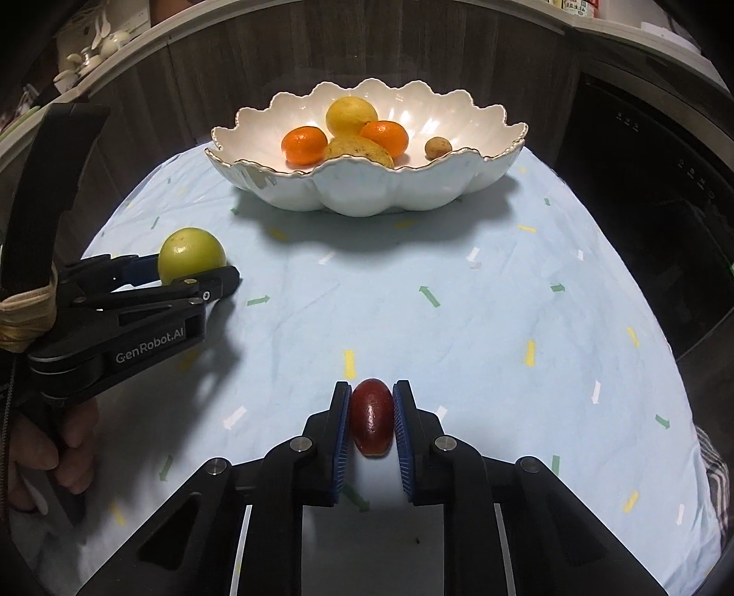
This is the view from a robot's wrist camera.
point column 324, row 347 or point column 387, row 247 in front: point column 324, row 347
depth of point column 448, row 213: 20.3 centimetres
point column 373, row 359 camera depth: 13.8 centimetres
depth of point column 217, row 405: 12.4 centimetres
